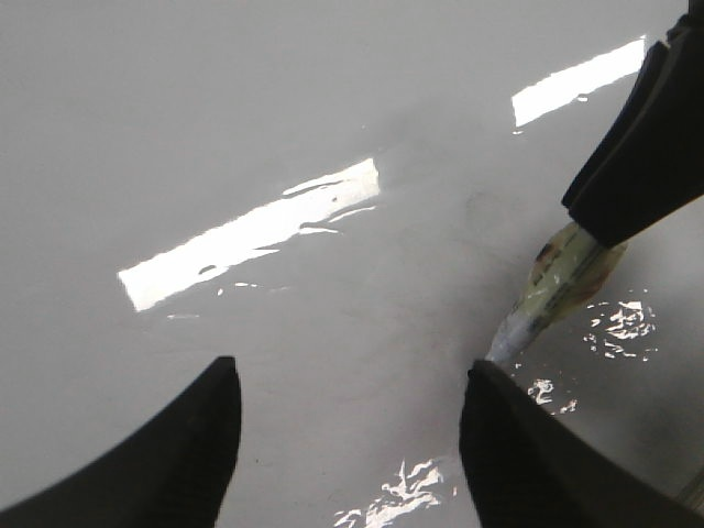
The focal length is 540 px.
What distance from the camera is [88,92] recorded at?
0.28 metres

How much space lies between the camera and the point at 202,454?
89 mm

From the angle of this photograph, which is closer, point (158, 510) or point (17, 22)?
point (158, 510)

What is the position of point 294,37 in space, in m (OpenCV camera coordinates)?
(-0.036, -0.124, 0.332)

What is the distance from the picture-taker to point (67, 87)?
0.28 meters

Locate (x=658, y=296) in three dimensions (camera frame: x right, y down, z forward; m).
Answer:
(0.168, 0.030, 0.300)

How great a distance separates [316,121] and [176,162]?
7.9cm

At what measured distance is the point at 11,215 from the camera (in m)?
0.24

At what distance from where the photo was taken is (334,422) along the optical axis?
8.97 inches

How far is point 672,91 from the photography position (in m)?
0.18

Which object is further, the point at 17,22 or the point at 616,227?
the point at 17,22

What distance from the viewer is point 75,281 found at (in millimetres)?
230

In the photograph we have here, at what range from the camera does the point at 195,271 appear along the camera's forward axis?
24.4 centimetres

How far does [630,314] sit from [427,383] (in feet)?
0.41

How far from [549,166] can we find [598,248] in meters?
0.13

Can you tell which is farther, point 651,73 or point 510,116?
point 510,116

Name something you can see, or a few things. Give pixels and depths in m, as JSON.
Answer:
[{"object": "marker", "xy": [549, 296], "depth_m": 0.221}]

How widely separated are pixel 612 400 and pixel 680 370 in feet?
0.16
